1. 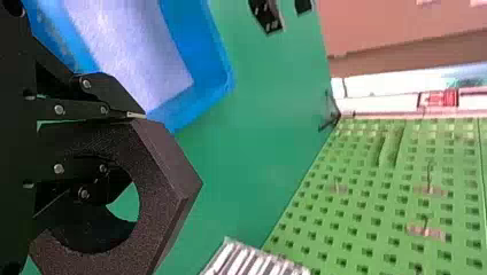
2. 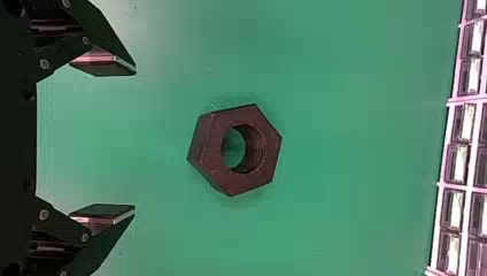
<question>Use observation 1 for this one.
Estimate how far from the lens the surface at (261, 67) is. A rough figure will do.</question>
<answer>That's 70 cm.</answer>
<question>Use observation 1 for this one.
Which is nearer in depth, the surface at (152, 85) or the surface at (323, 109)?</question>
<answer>The surface at (152, 85) is closer to the camera.</answer>
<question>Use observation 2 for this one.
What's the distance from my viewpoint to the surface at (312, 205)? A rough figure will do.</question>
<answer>Roughly 35 cm.</answer>
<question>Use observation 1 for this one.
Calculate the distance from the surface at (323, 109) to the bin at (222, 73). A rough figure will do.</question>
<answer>About 70 cm apart.</answer>
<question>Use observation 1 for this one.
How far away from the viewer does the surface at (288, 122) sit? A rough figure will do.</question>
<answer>Maybe 83 cm.</answer>
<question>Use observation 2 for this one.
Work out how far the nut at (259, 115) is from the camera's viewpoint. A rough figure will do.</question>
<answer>Approximately 26 cm.</answer>
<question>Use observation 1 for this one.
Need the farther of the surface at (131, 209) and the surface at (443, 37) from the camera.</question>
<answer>The farther one is the surface at (443, 37).</answer>
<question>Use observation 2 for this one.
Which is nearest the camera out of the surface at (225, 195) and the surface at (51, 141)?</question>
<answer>The surface at (51, 141) is in front.</answer>
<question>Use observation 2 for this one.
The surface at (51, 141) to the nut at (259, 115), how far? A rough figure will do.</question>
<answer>About 20 cm.</answer>
